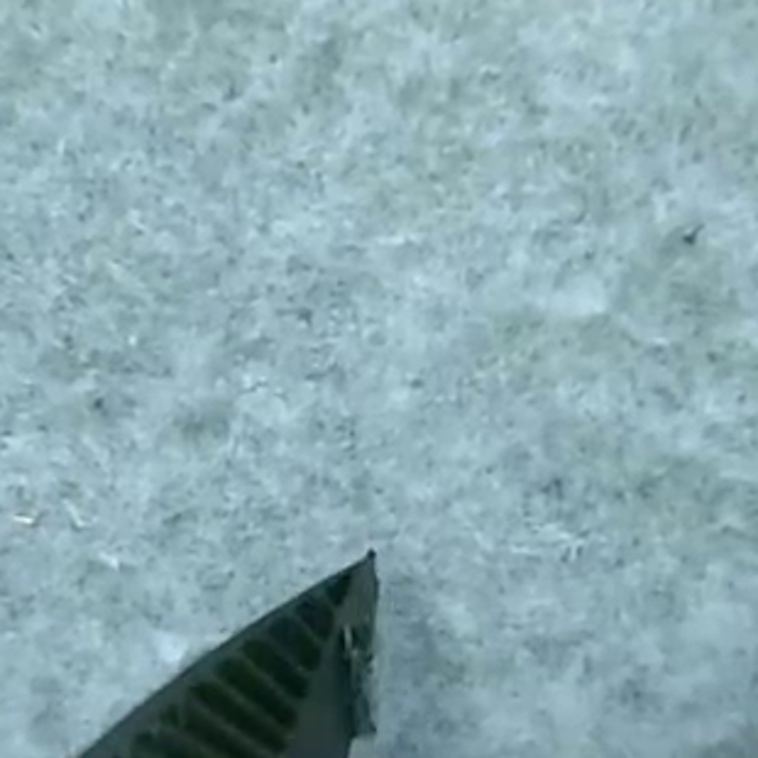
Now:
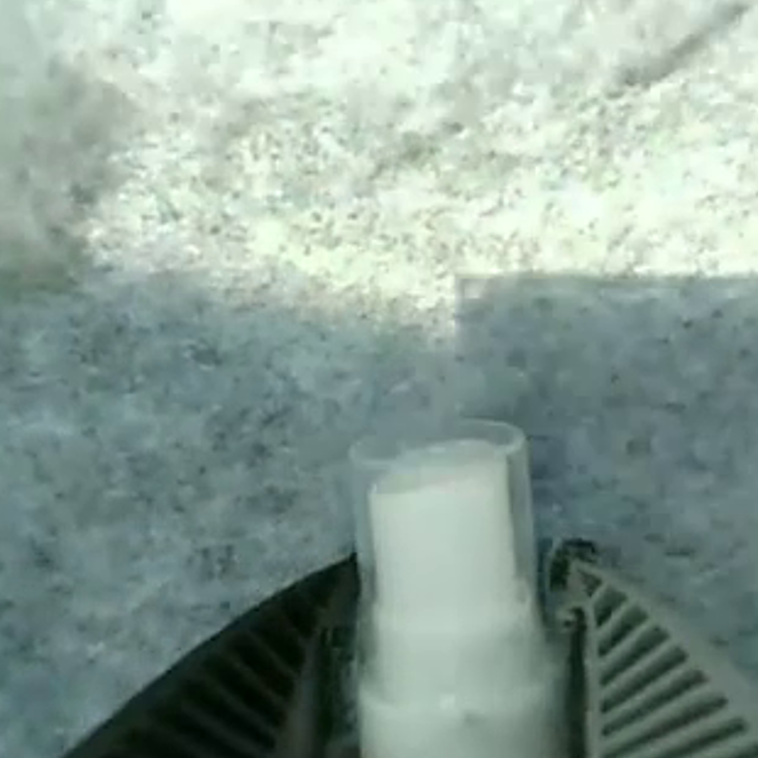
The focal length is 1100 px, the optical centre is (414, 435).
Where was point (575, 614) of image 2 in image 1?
on the gripper
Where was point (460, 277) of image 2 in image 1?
out of view
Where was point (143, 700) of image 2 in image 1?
on the gripper
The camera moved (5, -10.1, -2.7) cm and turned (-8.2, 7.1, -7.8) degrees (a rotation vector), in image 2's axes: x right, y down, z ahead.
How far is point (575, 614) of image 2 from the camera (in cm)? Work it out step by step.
Same point in image 1: it moves with the camera, so can't triangulate
Depth ≈ 11.6 cm
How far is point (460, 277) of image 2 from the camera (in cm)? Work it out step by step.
Same point in image 1: out of view, so can't triangulate
Depth ≈ 10.9 cm
